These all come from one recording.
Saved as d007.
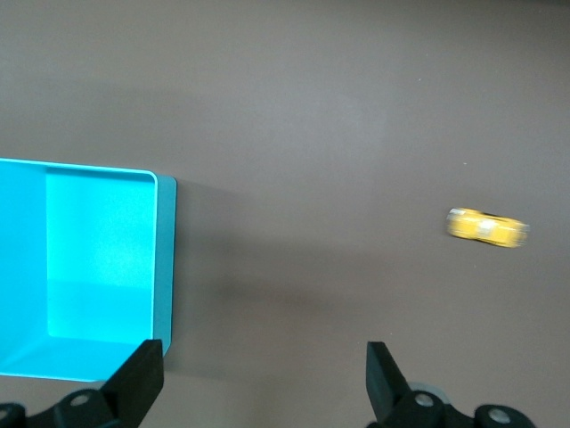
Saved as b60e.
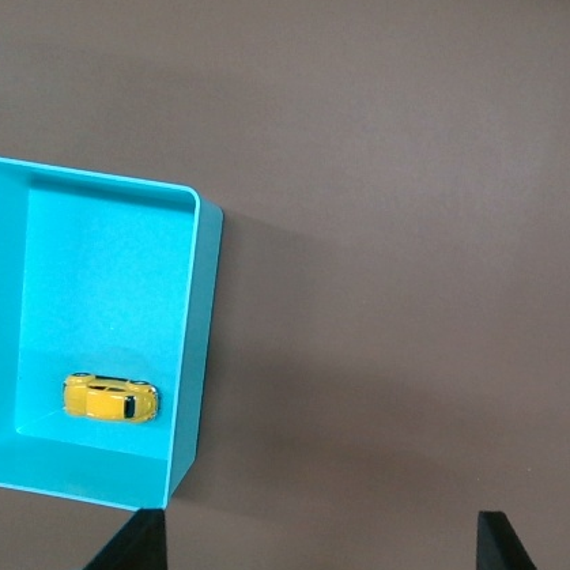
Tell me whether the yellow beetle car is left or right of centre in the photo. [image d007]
Right.
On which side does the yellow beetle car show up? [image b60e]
Left.
